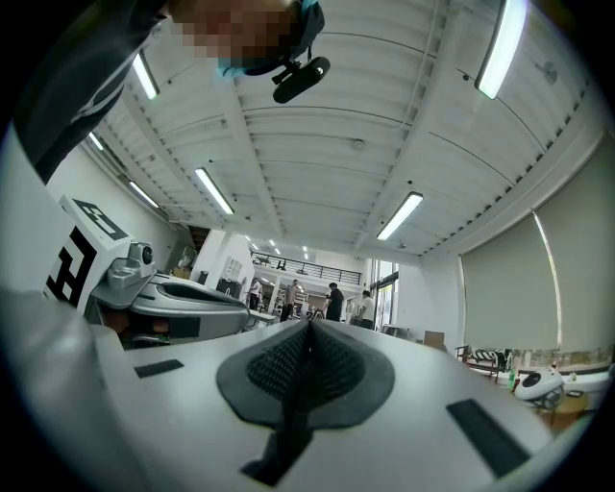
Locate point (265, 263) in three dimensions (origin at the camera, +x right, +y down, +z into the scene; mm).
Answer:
(-1954, 837, 6188)

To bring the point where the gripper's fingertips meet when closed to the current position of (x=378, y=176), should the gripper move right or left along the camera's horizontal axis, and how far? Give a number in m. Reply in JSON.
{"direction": "right", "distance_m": 1.100}

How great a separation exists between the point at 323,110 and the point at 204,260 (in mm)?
5257

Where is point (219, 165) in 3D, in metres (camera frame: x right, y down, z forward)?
(-1.818, -1.592, 2.420)

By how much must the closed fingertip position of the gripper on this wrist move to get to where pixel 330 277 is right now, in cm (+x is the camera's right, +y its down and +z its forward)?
(90.8, 140.6, 626.9)

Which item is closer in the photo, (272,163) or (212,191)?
(272,163)

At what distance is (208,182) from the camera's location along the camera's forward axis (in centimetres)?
232.5

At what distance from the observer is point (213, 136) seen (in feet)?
6.014

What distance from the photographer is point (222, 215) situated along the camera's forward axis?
4280 millimetres

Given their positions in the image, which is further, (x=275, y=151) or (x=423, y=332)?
(x=423, y=332)

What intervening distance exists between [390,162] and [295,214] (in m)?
2.371

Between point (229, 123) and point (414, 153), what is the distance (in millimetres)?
2526

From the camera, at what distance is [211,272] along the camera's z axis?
386.1 cm

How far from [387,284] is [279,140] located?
725.3 centimetres

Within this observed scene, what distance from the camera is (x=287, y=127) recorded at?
5.392 feet

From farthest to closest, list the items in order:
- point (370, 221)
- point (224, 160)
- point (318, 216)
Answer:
point (318, 216) > point (370, 221) > point (224, 160)

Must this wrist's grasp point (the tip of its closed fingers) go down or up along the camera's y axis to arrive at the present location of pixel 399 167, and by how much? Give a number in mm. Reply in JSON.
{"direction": "up", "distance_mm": 1135}

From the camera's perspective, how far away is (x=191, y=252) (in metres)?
4.799

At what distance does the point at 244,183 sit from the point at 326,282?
501.9cm

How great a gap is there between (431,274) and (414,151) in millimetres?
3534

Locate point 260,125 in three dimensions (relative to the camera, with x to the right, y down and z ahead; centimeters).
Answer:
(-69.6, -169.3, 164.7)

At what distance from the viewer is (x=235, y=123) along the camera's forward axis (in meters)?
1.532

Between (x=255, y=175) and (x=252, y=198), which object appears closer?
(x=255, y=175)

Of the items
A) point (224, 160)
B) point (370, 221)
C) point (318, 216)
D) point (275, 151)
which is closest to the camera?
point (275, 151)

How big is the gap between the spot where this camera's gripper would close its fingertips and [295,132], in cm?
227.2

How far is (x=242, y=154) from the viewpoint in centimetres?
201.2

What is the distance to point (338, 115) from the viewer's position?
139.8 centimetres
